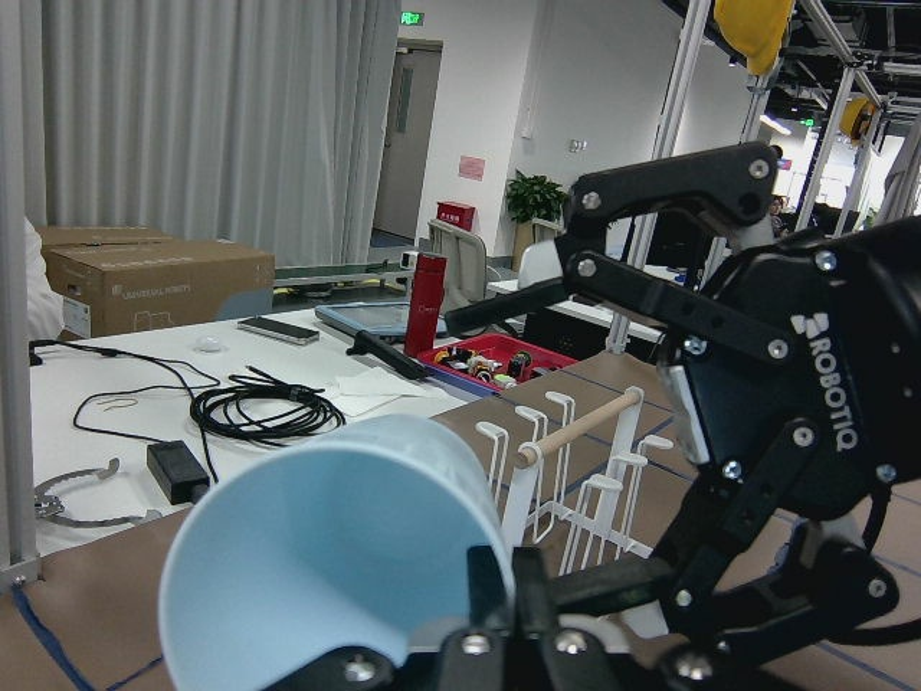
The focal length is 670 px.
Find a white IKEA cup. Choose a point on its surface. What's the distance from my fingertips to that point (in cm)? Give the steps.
Where the fingertips would meet: pixel (516, 587), depth ~ 16.0 cm
White IKEA cup: pixel (331, 546), depth ~ 20.7 cm
Ahead = object depth - fingertip depth = 20.7 - 16.0 = 4.7 cm
Right of the fingertips ~ -5.4 cm
Down from the fingertips ~ 0.4 cm
Distance = sqrt(ahead**2 + right**2 + down**2) = sqrt(4.7**2 + (-5.4)**2 + 0.4**2) = 7.2 cm
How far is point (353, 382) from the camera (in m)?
1.239
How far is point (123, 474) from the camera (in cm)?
83.2
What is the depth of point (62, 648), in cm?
47.5
